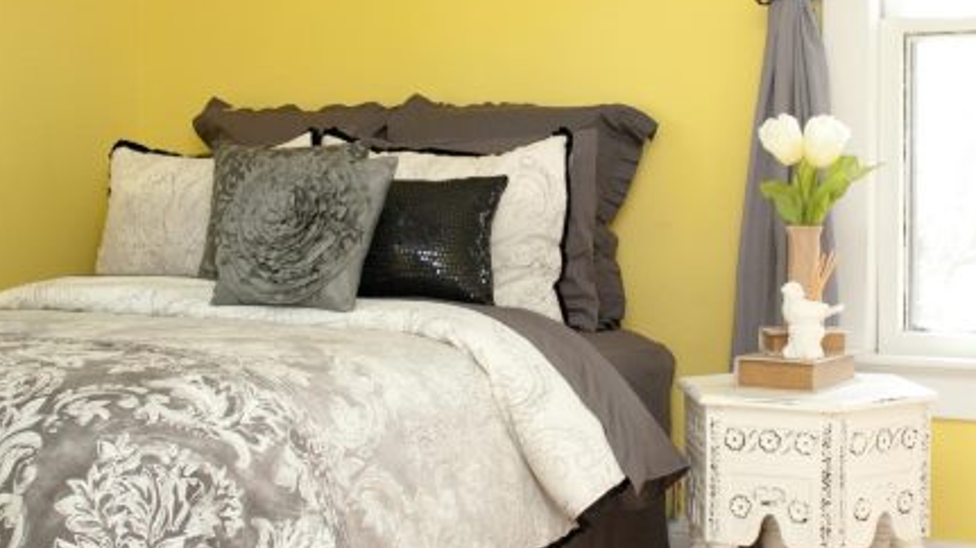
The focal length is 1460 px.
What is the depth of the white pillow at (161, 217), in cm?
357.2
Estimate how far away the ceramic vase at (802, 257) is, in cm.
314.5
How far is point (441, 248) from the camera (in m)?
3.23
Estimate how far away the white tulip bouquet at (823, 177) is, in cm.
317.0
